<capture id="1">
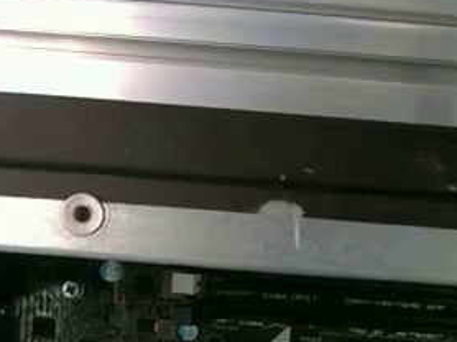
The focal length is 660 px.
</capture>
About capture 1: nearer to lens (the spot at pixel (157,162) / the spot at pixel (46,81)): The spot at pixel (157,162)
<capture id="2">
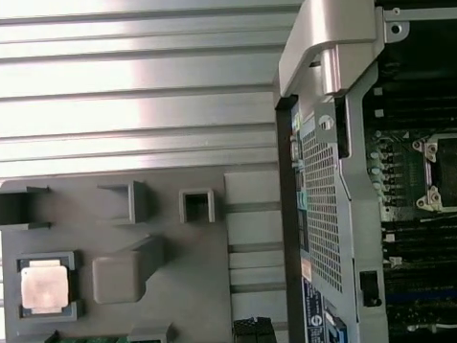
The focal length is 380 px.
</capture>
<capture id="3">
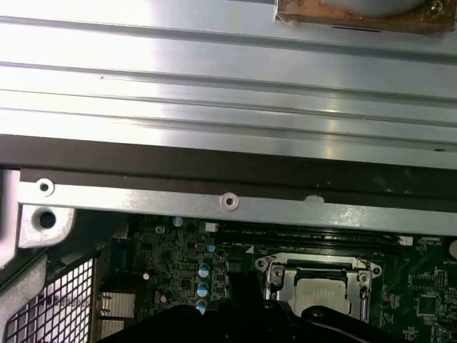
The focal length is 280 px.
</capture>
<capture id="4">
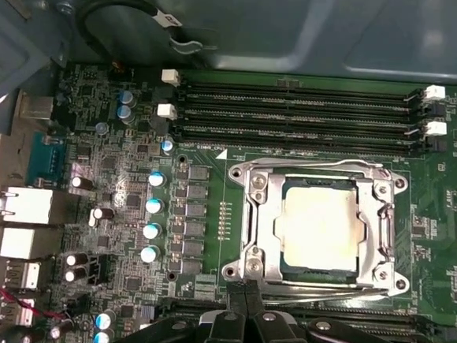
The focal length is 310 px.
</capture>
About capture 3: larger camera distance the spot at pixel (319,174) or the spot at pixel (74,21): The spot at pixel (74,21)
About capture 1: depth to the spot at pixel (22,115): 7.7 cm
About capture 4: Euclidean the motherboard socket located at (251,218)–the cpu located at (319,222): 3.7 cm
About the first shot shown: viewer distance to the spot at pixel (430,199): 7.4 cm
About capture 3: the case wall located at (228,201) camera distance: 7.7 cm
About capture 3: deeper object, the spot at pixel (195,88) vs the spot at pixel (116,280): The spot at pixel (195,88)
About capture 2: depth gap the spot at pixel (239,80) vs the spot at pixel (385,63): 6.9 cm
